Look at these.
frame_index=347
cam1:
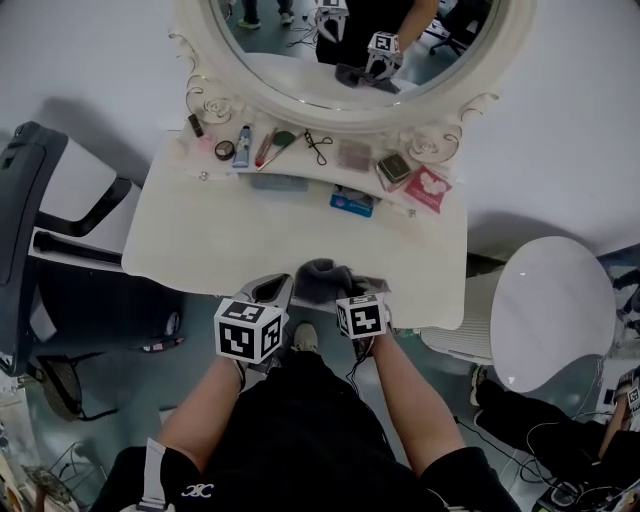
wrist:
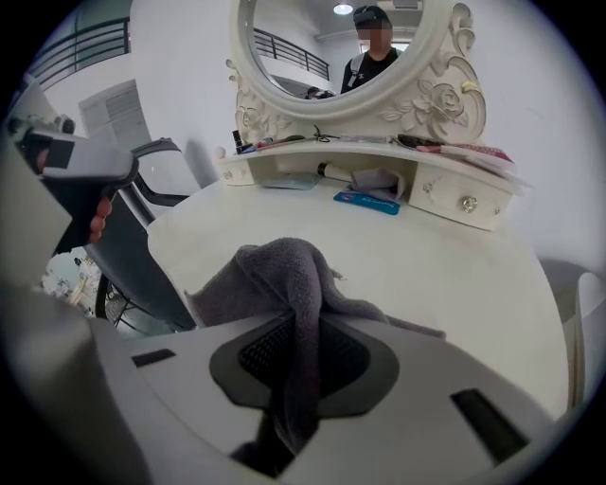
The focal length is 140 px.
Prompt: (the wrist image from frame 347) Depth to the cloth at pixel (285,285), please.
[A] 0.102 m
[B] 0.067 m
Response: A

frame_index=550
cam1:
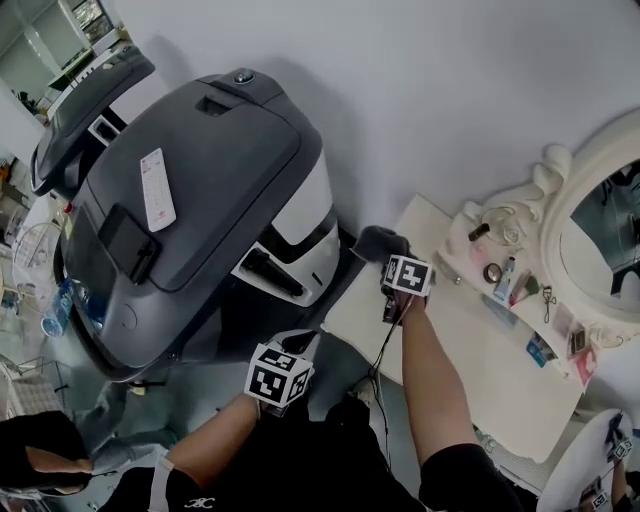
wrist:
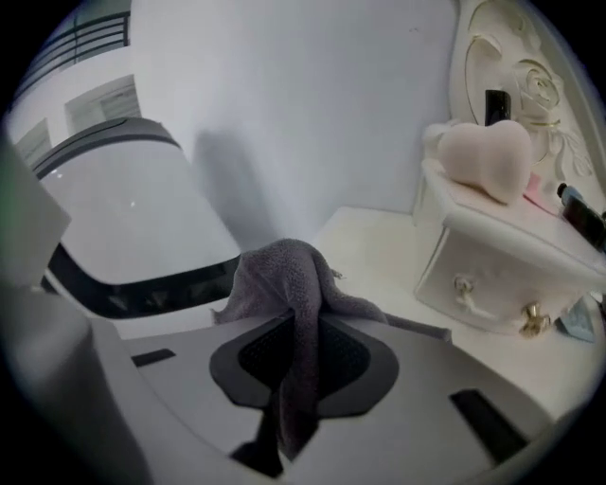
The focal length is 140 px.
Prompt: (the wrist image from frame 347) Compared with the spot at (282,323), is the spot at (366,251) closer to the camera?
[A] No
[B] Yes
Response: A

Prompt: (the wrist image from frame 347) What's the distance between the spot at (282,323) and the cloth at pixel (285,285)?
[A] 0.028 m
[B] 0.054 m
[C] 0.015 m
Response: A

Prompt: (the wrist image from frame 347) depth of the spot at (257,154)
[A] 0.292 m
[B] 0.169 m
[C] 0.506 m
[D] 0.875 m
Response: A

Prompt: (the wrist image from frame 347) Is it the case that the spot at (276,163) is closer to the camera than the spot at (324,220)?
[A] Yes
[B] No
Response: B

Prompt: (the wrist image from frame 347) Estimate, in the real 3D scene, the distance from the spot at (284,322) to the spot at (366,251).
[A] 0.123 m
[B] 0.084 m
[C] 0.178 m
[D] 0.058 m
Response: A

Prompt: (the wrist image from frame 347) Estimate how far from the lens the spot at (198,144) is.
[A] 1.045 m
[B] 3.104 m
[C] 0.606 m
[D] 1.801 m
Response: C

